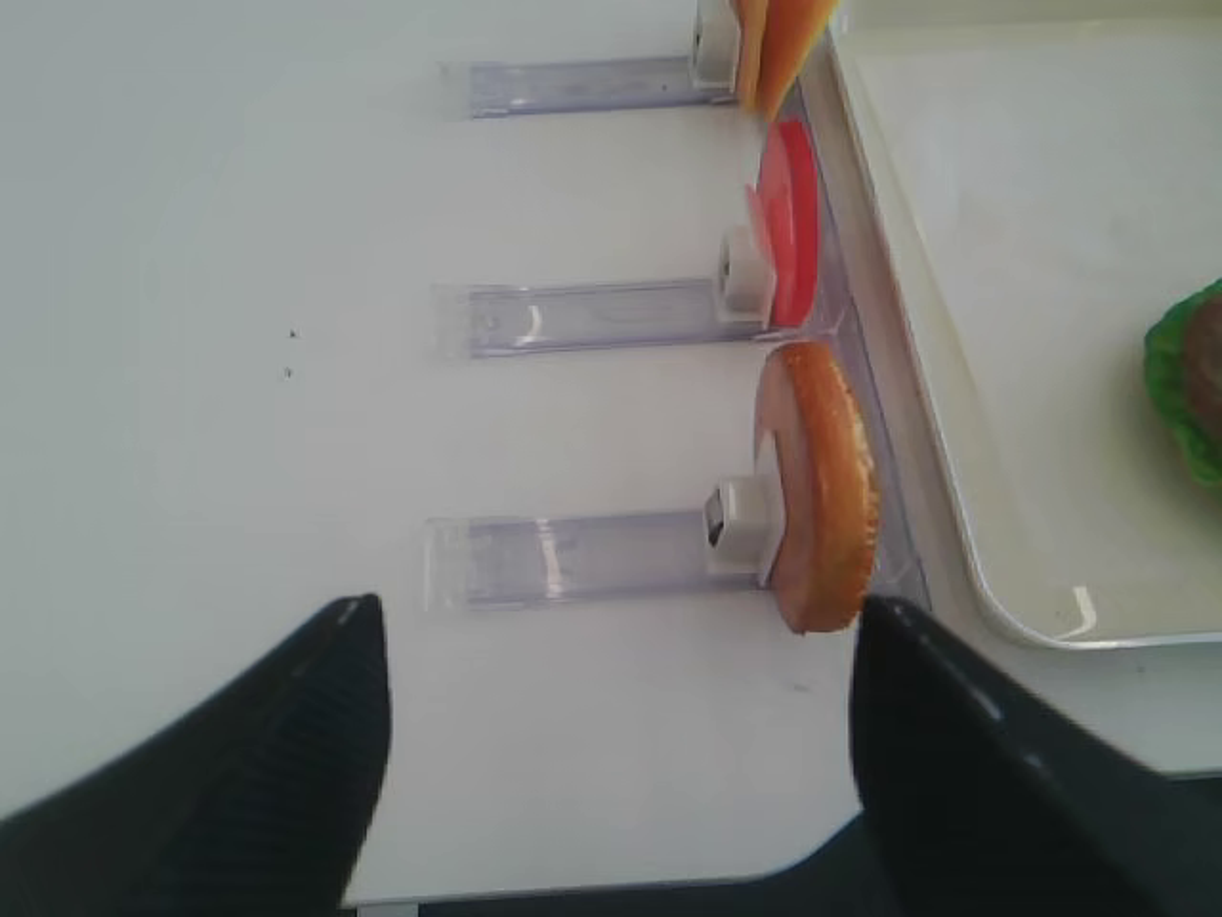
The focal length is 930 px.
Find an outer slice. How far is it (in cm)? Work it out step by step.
Position in the image: (804, 400)
Edge pixels: (803, 342), (833, 629)
Size in the image = √((833 − 803)² + (629 − 342)²) = 289 px
True size ≈ 9.0 cm
Depth = focal length × true size ÷ size in the image = 930 × 9.0 ÷ 289 = 29.0 cm
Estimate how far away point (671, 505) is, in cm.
36.6
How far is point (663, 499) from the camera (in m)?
0.37
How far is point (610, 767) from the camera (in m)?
0.32
